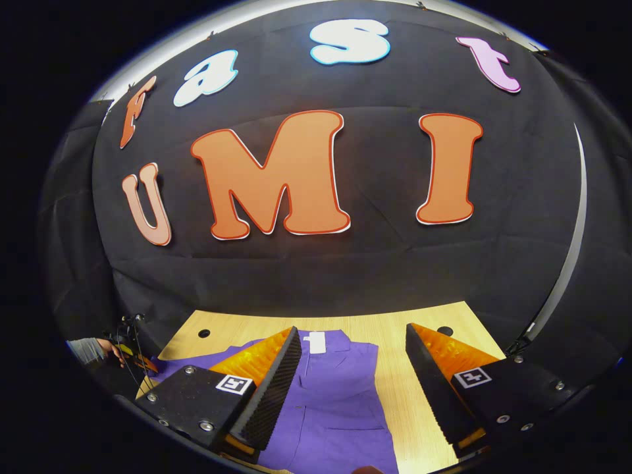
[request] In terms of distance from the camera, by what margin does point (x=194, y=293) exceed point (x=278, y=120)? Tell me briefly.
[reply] That's about 0.325m.
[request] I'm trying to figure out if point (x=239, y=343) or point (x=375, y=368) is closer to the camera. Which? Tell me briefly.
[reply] Looks like point (x=375, y=368).
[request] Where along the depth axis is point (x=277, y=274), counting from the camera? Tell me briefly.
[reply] 0.581m from the camera.
